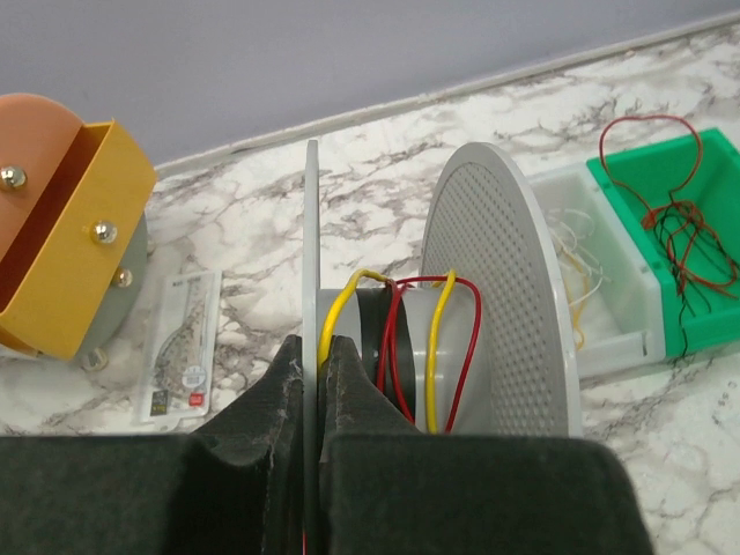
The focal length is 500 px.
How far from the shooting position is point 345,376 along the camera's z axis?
0.107 meters

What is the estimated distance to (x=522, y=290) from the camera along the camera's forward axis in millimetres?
146

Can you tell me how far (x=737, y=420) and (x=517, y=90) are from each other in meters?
0.445

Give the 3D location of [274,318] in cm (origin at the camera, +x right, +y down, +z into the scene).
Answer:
(-10.2, 4.4, 52.8)

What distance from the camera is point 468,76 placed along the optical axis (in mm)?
681

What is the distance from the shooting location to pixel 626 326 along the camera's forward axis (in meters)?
0.442

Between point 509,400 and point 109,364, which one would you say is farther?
point 109,364

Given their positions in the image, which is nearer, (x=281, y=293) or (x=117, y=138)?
(x=117, y=138)

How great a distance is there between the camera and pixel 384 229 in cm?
56.8

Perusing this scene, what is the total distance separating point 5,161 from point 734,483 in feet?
2.059

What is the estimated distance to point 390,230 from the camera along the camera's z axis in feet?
1.855

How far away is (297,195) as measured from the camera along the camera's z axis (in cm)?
61.9

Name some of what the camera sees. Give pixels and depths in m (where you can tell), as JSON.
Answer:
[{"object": "yellow drawer", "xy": [49, 249], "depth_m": 0.396}, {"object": "small flat packet", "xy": [182, 347], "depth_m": 0.524}, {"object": "clear bin", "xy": [621, 347]}, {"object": "spool", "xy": [407, 359], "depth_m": 0.174}]

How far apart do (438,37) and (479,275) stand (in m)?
0.538

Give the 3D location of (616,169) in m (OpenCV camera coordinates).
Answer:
(0.227, -0.100, 0.472)

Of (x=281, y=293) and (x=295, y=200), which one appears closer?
(x=281, y=293)

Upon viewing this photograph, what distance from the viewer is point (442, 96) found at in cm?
67.1

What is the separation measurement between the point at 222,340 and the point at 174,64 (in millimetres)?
339
